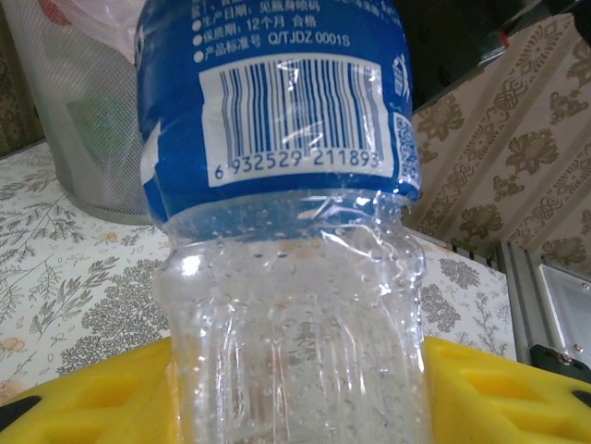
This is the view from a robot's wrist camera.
Input: How far back from the lens is the spot at (289, 90)? (in inches) Roughly is fine.
Output: 3
Input: How long would a straight line from the spot at (367, 388) to the spot at (474, 360) be? (in inches) Roughly is fine.
Output: 1
Input: Distance of the spot at (29, 81) from the lens? (in inches) Roughly is fine.
Output: 14
Input: How much distance separates the camera from the blue-labelled plastic bottle seen at (287, 232)? (in inches) Roughly is fine.
Output: 3
